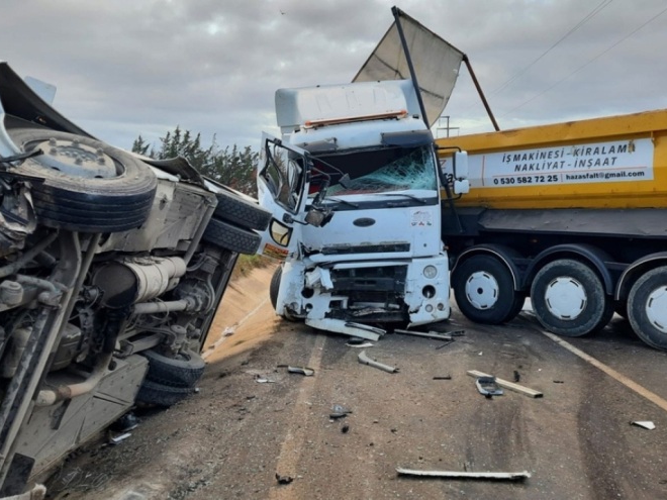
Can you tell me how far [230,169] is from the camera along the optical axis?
2638 centimetres

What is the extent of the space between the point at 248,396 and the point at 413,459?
5.19 feet

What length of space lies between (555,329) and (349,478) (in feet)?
15.4

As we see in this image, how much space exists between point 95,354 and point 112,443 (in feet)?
2.30

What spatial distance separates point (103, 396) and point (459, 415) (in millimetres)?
2350

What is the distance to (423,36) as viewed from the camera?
9.54 metres

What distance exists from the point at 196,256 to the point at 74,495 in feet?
6.57

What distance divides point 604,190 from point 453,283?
2329 millimetres

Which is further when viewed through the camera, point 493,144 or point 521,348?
point 493,144

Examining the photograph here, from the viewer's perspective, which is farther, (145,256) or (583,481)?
(145,256)

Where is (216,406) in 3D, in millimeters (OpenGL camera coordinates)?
(-848, -1137, -4392)

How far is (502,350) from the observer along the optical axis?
6319 mm

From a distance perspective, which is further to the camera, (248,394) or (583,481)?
(248,394)

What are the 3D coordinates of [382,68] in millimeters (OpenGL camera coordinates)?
(804, 2987, -9940)

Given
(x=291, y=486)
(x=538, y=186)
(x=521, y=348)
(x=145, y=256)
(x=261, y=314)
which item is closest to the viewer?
(x=291, y=486)

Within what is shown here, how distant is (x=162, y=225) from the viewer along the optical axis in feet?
12.6

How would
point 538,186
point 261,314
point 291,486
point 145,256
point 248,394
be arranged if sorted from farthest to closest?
point 261,314 > point 538,186 > point 248,394 > point 145,256 > point 291,486

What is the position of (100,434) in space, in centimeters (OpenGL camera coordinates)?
(-154, -122, -400)

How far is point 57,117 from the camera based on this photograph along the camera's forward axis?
3.59 meters

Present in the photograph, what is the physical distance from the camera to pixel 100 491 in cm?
308

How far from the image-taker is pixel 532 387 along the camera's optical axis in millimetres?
4951

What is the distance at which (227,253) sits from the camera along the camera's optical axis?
16.2 feet

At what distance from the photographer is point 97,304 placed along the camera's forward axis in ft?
11.1
